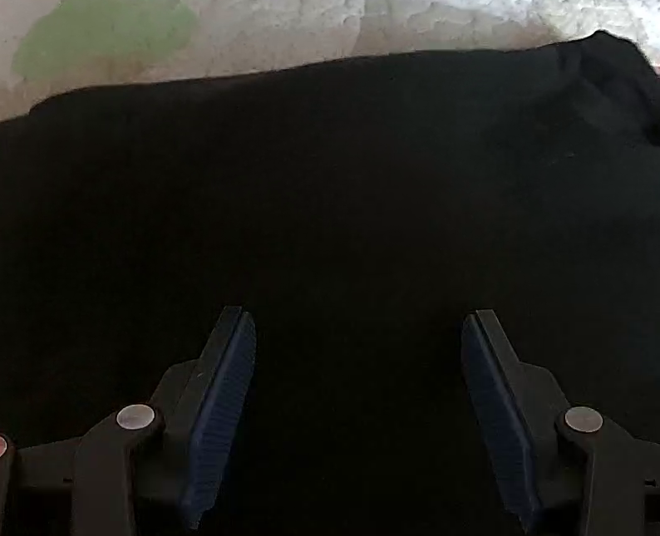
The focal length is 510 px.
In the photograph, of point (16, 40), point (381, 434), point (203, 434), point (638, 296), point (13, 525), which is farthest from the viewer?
point (16, 40)

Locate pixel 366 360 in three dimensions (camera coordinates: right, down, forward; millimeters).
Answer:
(9, 23, 125)

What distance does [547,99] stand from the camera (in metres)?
0.184

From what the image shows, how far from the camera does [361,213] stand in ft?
0.466

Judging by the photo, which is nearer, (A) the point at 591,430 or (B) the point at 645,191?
(A) the point at 591,430

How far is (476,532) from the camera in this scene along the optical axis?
111mm

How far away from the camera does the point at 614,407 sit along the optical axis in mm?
128

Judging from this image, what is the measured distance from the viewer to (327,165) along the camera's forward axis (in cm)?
14.7

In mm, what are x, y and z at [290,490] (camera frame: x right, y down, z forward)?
(-10, 52, 111)

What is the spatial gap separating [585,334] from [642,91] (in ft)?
0.446

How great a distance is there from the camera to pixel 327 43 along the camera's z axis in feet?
0.715

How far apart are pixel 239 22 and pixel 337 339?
6.63 inches

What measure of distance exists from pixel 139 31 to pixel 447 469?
0.727ft

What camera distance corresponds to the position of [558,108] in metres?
0.182

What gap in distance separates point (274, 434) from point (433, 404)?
0.039 m

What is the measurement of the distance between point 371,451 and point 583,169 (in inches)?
4.85

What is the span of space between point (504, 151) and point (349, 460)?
112mm

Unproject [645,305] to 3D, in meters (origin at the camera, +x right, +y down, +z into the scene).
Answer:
(0.101, 0.015, 0.144)

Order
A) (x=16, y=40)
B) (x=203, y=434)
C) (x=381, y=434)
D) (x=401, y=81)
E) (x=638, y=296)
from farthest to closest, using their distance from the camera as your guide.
(x=16, y=40), (x=401, y=81), (x=638, y=296), (x=381, y=434), (x=203, y=434)

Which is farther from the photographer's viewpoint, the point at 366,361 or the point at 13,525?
the point at 366,361

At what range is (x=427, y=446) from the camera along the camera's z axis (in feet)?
0.386

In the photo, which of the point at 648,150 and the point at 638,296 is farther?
the point at 648,150

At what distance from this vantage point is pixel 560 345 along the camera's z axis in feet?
0.441
